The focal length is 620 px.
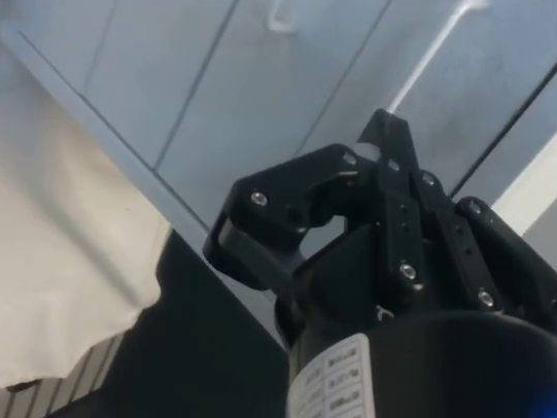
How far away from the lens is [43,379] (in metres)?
0.913

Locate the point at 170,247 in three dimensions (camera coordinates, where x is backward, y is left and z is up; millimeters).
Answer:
(-906, 156, -56)

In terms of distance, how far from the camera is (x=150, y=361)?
105.6 centimetres

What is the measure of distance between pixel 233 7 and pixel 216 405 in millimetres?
822

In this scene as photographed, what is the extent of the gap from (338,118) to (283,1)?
6.3 cm

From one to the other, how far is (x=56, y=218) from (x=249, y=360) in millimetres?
479

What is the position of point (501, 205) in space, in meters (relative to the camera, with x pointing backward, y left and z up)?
(-0.267, -0.096, 0.002)

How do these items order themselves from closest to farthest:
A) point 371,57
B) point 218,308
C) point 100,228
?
point 371,57, point 100,228, point 218,308

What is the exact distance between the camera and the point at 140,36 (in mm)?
383

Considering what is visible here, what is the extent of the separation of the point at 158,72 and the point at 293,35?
0.104 m

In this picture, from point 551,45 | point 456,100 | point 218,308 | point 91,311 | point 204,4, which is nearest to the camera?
point 551,45

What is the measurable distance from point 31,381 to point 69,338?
10.3cm

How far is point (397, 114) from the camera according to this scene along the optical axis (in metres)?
0.284

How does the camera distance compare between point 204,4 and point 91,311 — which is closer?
point 204,4

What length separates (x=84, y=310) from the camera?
2.739ft

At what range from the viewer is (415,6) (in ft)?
0.884

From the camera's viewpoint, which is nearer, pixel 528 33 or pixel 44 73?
pixel 528 33

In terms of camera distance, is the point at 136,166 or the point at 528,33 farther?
the point at 136,166

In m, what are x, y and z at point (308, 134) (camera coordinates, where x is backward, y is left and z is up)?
(-0.321, -0.015, 0.038)

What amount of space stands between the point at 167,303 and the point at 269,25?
753mm

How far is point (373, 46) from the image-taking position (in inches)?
11.27

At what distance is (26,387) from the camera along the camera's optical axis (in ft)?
2.929

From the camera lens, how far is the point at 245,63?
0.337m
